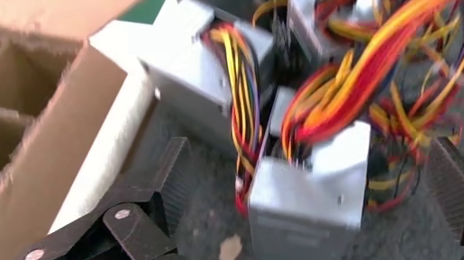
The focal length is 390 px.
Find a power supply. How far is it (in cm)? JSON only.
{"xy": [309, 194], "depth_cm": 22.9}
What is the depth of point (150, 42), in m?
0.286
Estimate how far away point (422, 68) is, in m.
0.434
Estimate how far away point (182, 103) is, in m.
0.319
